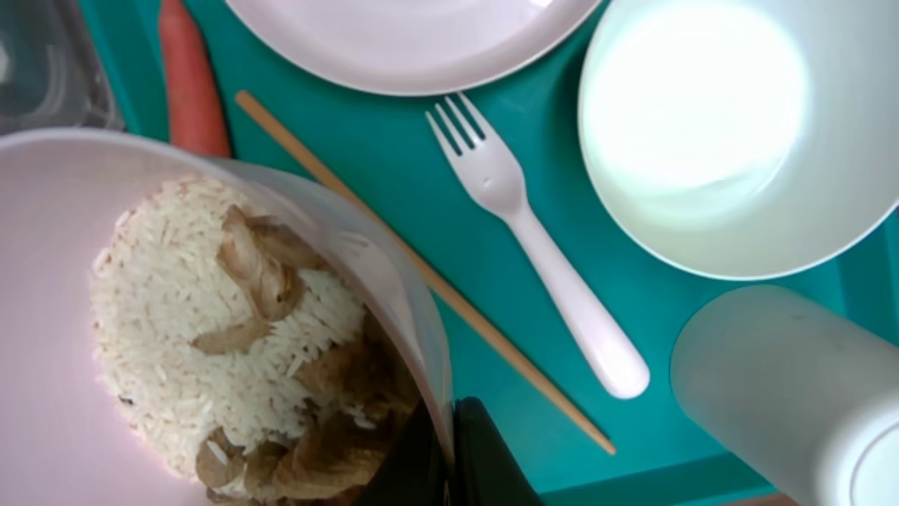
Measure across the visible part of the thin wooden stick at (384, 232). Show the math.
Physical size ≈ 24.7 cm
Edge pixels: (238, 93), (614, 452)
Size in the image = √((614 - 238)² + (452 - 93)²) = 520 px
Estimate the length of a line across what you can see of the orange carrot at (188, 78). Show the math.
Physical size ≈ 2.0 cm
Edge pixels: (165, 81), (213, 76)
Size in the image = √((213 - 165)² + (81 - 76)²) = 48 px
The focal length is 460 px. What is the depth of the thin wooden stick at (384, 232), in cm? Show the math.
Distance = focal length × physical size / size in the image = 460 × 24.7 / 520 = 21.9 cm
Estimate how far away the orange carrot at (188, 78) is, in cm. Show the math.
Distance = focal length × physical size / size in the image = 460 × 2.0 / 48 = 19.2 cm
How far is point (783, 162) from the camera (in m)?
0.193
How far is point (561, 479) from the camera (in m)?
0.232
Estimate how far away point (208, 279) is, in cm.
9.9
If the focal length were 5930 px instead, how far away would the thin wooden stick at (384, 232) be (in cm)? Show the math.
Distance = focal length × physical size / size in the image = 5930 × 24.7 / 520 = 281.7 cm
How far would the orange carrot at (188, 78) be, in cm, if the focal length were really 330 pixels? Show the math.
Distance = focal length × physical size / size in the image = 330 × 2.0 / 48 = 13.8 cm
